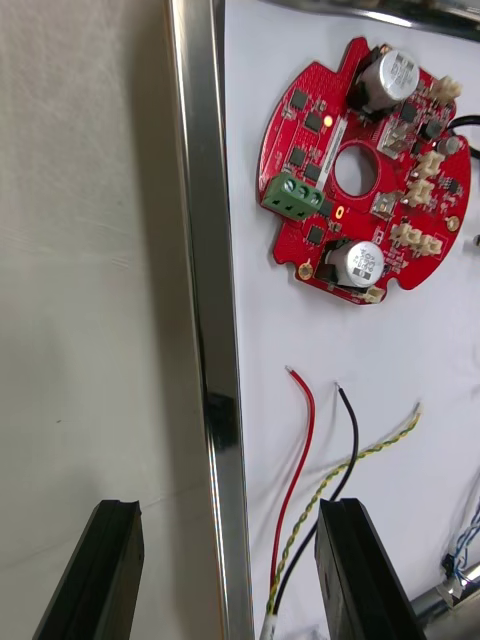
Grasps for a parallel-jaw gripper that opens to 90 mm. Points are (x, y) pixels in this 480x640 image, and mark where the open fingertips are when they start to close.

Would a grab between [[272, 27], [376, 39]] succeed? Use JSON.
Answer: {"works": false, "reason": "slips"}

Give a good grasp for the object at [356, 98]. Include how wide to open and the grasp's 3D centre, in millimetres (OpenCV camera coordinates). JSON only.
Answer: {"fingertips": [[326, 77], [420, 86]], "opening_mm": 38, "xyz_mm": [49, -81, 133]}

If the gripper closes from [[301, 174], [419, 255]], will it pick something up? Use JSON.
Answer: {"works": false, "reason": "slips"}

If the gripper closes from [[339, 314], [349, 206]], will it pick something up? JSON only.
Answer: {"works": true}

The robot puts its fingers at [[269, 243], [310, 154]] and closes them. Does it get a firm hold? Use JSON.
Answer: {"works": true}

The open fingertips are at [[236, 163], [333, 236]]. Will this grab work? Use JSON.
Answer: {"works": false, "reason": "blocked"}

